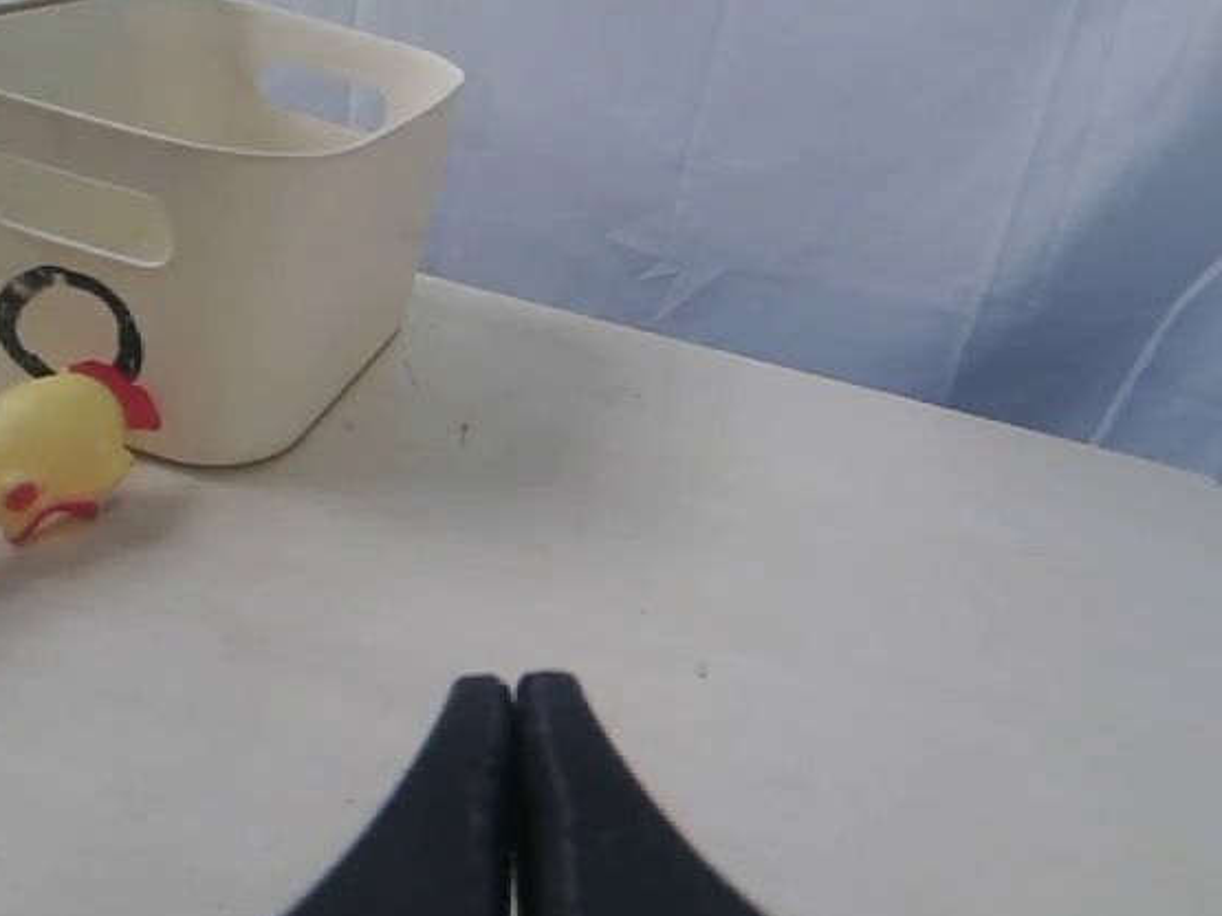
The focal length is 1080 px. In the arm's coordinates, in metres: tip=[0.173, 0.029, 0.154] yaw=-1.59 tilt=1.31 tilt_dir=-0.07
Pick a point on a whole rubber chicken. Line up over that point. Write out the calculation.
Whole rubber chicken: pixel (40, 454)
Going straight down, the gripper lands: below the picture
Gap right in the picture ≈ -0.135 m
Gap up in the picture ≈ 0.233 m
Picture right, in the arm's axes = (cos(yaw), sin(yaw)) = (cos(-1.59), sin(-1.59)) = (-0.019, -1.000)
Picture up, in the arm's axes = (-sin(yaw), cos(yaw)) = (1.000, -0.019)
Move = gap right * picture right + gap up * picture up = -0.135 * (-0.019, -1.000) + 0.233 * (1.000, -0.019) = (0.236, 0.131) m
New position = tip + move = (0.173, 0.029) + (0.236, 0.131) = (0.409, 0.160) m
Length of the move = sqrt(0.236^2 + 0.131^2) = 0.270 m
Lined up before moving (within 0.02 m)? 0.270 >= 0.02, so no
